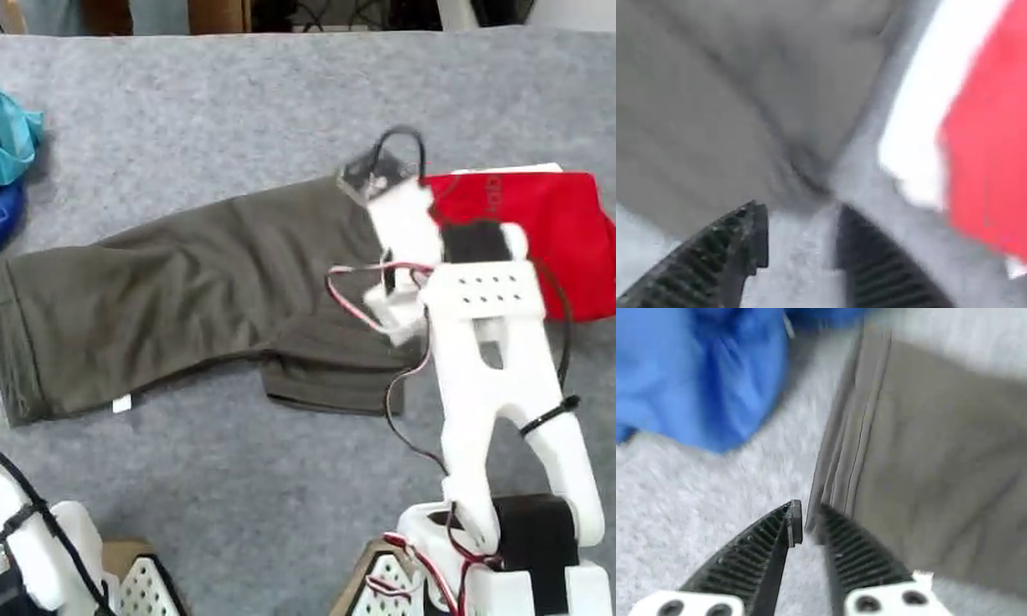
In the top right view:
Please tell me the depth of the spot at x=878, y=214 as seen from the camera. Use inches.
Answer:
8.2 inches, roughly.
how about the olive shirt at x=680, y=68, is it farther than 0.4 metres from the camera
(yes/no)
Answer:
No
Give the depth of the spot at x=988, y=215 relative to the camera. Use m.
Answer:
Depth: 0.152 metres.
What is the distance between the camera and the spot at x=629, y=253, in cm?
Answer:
It's about 19.9 centimetres away.
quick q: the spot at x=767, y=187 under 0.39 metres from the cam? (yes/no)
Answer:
Yes
